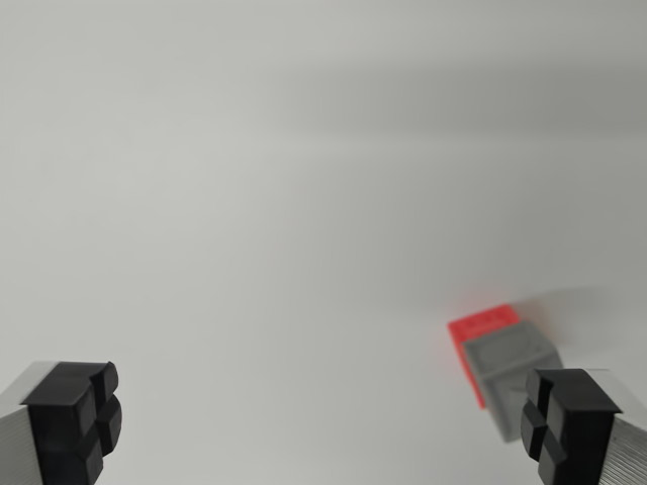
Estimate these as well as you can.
Query: ok so point 599,90 and point 224,391, which one is further away from the camera in this shot
Result: My answer is point 224,391.
Query: Estimate the distance between the camera and point 513,131.
Result: Estimated at 402 mm.
Query: is point 112,200 further away than 200 mm from cam
(Y/N)
Result: Y.
Query: Is point 201,320 at less than 300 mm from the camera? (Y/N)
Result: N.
Query: What distance separates point 264,304 from the camera?
Result: Maybe 444 mm.
